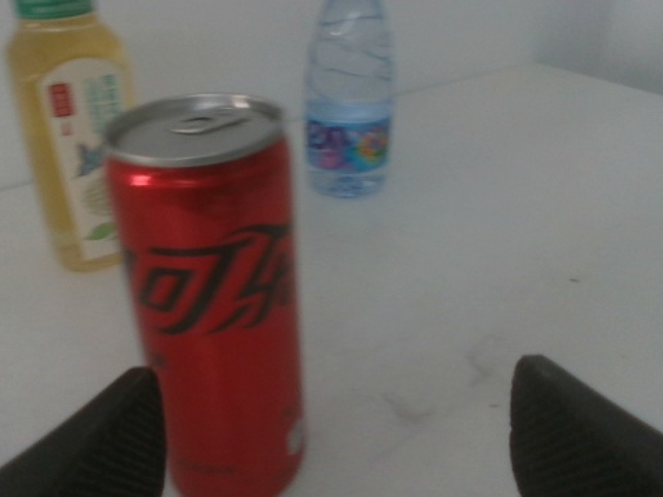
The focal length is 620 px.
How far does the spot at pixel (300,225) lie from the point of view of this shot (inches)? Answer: 17.3 in
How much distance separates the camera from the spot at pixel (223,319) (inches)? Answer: 7.5 in
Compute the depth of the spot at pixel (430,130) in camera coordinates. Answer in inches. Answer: 23.0 in
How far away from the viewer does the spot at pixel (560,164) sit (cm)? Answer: 51.5 cm
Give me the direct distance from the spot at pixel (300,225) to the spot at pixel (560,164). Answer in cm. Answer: 22.8 cm
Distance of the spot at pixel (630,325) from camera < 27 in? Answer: yep
